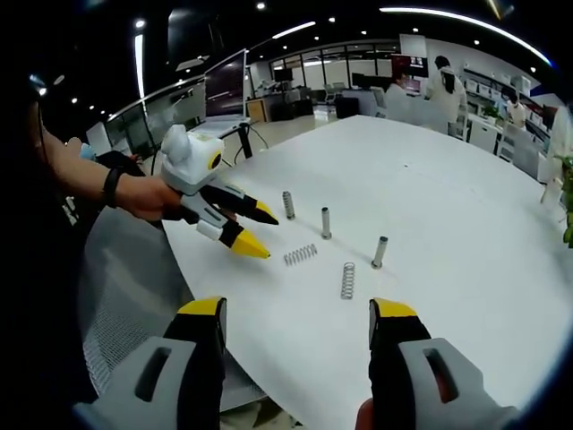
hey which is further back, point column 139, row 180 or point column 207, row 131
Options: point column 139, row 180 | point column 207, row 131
point column 207, row 131
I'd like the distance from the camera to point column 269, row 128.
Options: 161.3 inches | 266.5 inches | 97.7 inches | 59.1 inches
161.3 inches
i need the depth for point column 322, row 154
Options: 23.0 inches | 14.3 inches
23.0 inches
